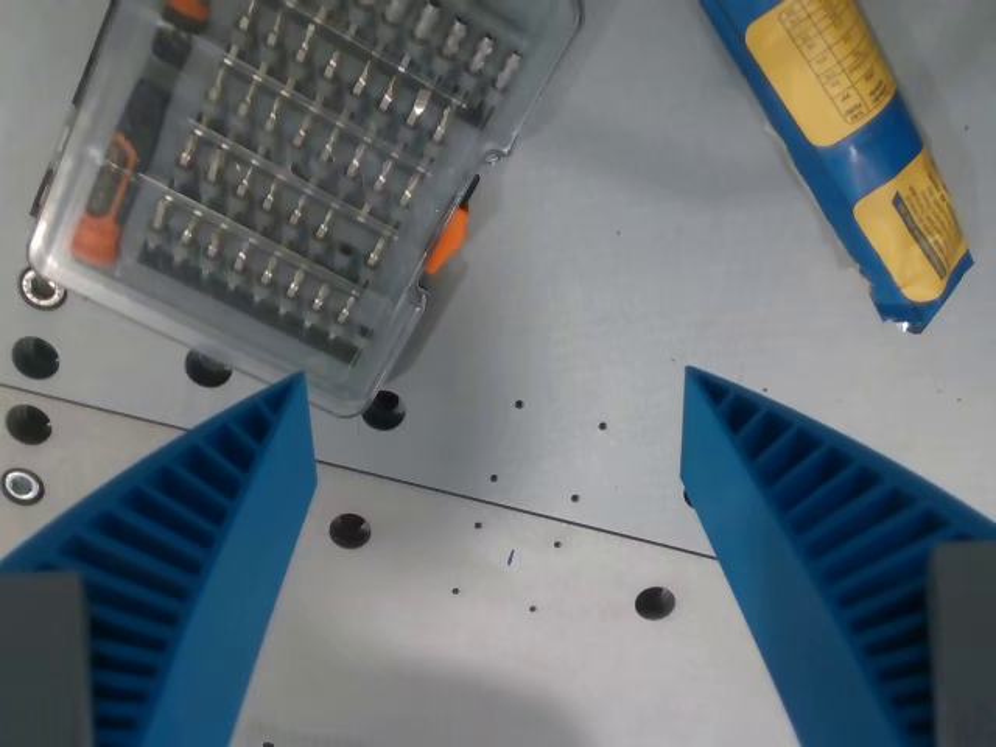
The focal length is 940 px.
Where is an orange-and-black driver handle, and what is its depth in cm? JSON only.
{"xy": [109, 195], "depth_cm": 32.7}
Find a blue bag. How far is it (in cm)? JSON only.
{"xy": [855, 148], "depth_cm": 31.1}
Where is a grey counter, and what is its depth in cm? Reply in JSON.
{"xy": [623, 294], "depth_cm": 36.2}
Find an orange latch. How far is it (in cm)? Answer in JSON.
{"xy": [448, 241], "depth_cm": 33.4}
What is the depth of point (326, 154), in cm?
32.1
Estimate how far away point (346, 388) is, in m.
0.359
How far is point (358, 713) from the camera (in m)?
0.450
